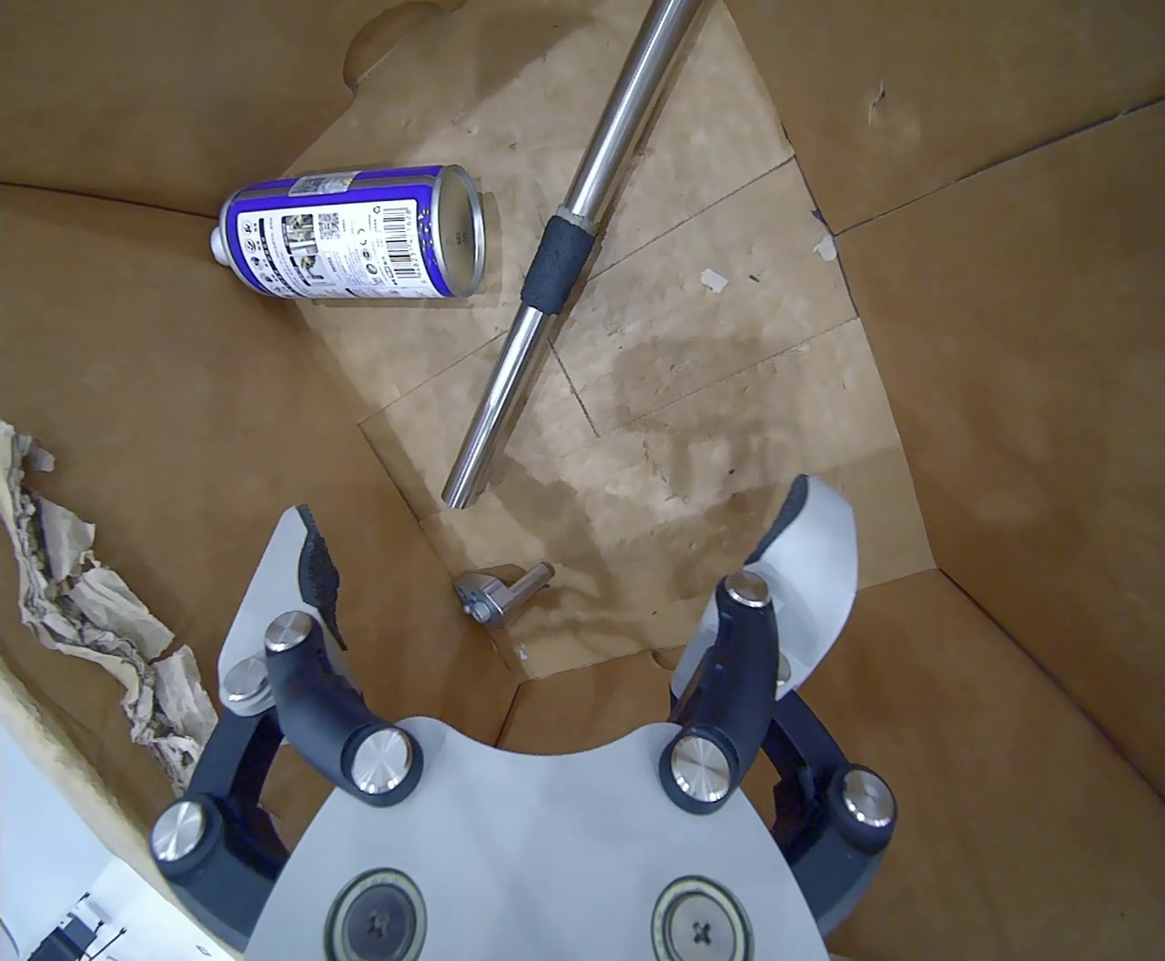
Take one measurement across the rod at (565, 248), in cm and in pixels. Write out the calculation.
Actual size ≈ 1.8 cm
Edges: (543, 238), (587, 258)
Size in the image = √((587 - 543)² + (258 - 238)²) = 48 px
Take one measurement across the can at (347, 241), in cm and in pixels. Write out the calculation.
Actual size ≈ 4.6 cm
Edges: (345, 171), (349, 300)
Size in the image = √((349 - 345)² + (300 - 171)²) = 129 px
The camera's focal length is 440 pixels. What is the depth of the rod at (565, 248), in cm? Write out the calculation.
Distance = focal length · actual size / size in the image = 440 · 1.8 / 48 = 16.5 cm
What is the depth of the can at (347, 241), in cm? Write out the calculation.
Distance = focal length · actual size / size in the image = 440 · 4.6 / 129 = 15.7 cm
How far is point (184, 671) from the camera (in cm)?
11.6
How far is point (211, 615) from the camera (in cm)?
13.5
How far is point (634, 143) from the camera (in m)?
0.155
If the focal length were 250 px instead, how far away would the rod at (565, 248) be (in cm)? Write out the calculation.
Distance = focal length · actual size / size in the image = 250 · 1.8 / 48 = 9.4 cm
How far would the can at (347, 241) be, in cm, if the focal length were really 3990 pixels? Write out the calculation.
Distance = focal length · actual size / size in the image = 3990 · 4.6 / 129 = 142.3 cm
